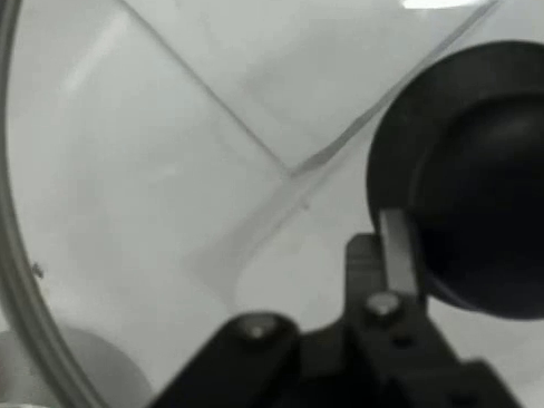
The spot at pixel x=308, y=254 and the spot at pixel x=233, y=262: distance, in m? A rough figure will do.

~0.03 meters

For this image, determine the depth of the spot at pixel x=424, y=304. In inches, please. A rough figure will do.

~5 inches

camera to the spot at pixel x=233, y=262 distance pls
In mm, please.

~343 millimeters

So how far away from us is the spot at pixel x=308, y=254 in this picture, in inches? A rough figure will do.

~14 inches

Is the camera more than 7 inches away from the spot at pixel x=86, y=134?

yes

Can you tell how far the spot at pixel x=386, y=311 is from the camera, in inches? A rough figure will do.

~5 inches

